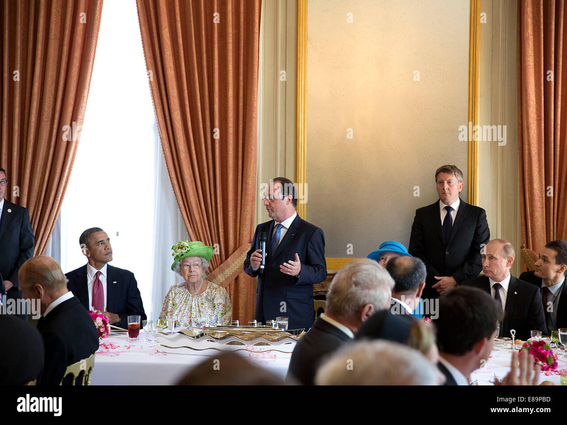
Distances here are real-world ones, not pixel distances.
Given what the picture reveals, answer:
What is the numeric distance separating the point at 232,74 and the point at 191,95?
449mm

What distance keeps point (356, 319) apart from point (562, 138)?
407cm

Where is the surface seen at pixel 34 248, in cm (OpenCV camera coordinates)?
(-240, 35, 535)

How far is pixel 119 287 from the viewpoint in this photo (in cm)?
434

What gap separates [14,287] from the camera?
16.0 feet

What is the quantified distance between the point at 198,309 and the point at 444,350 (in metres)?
2.76

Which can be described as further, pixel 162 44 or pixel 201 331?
pixel 162 44

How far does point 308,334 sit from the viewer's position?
2111mm

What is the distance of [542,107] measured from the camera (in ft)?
16.9

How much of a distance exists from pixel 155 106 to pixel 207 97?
513 millimetres

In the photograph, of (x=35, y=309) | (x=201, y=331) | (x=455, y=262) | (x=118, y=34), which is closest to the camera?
(x=35, y=309)

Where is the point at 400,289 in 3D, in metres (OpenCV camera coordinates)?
(0.60, 0.40, 2.85)

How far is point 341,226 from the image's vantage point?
5.37m

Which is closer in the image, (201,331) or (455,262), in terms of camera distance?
(201,331)

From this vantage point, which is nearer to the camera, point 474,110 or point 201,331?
point 201,331

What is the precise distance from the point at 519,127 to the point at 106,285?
3994 millimetres

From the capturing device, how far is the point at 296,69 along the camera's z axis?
537 cm

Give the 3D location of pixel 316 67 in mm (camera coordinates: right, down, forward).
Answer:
(322, -1401, 5359)

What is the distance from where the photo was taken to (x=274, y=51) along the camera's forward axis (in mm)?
5426

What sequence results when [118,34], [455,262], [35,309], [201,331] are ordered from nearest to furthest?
[35,309] < [201,331] < [455,262] < [118,34]

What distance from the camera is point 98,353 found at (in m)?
3.12

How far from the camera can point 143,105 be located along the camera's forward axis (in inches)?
220
